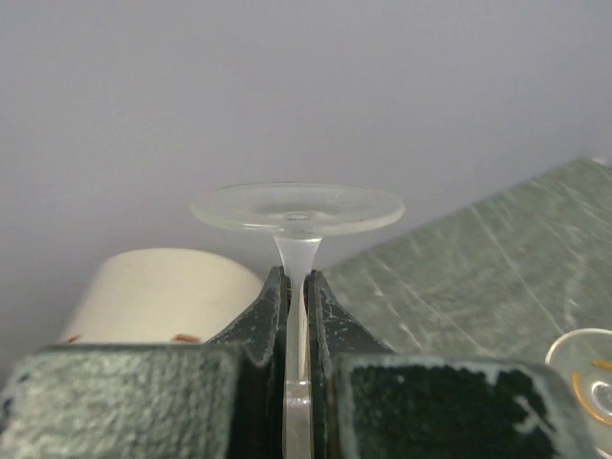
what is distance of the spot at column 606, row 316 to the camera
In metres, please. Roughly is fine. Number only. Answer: 0.57
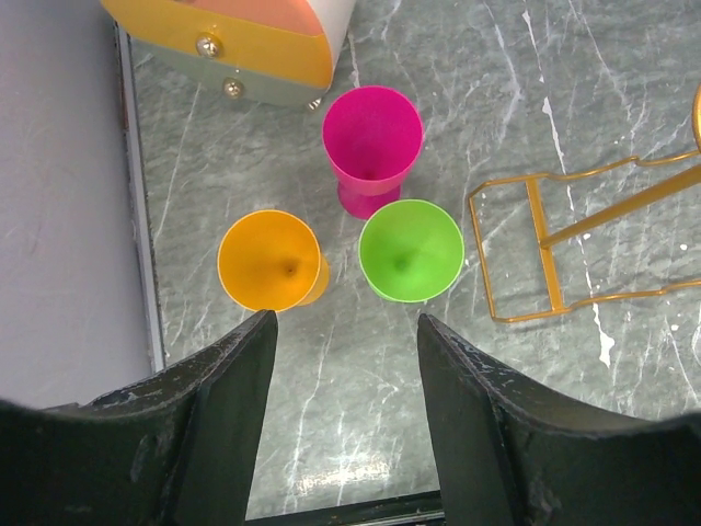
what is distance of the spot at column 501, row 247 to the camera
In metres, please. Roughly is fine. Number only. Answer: 0.50
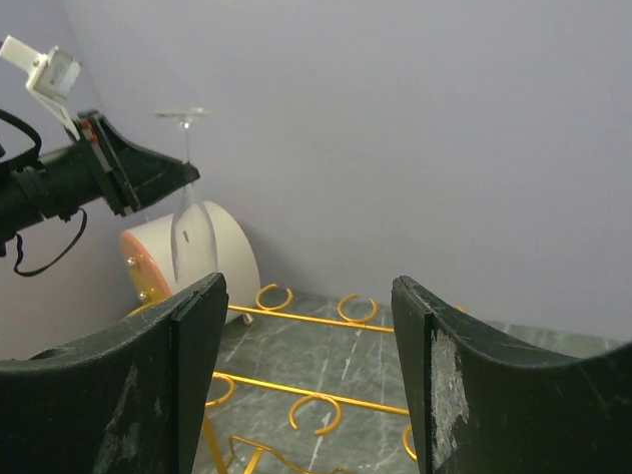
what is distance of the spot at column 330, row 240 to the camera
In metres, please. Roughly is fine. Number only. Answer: 0.80
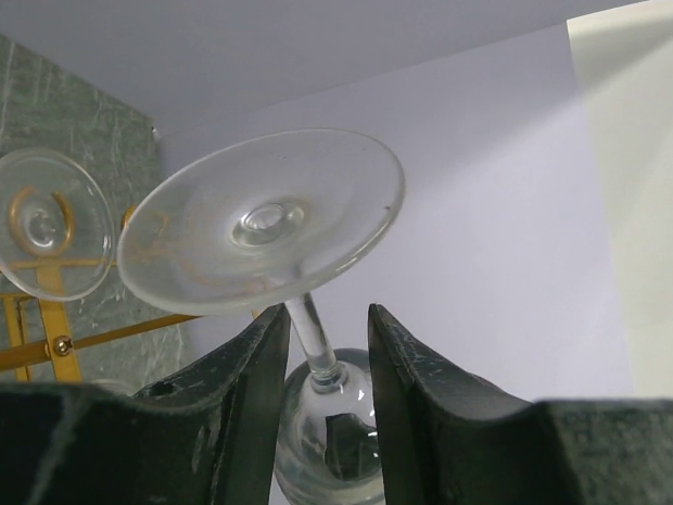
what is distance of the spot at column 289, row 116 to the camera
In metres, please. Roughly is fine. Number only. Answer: 0.92
